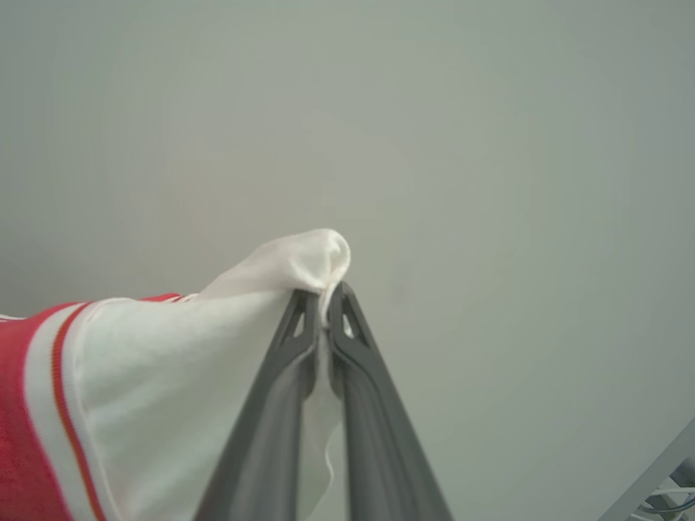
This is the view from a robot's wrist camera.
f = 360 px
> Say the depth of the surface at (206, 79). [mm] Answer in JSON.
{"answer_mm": 314}
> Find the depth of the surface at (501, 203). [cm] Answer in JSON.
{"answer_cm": 34.9}
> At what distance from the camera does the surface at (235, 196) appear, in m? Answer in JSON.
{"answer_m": 0.336}
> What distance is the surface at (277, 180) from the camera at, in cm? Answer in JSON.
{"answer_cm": 33.2}
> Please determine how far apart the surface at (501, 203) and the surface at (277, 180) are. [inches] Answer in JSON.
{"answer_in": 8.2}
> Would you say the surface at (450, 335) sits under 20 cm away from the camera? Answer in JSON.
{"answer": false}
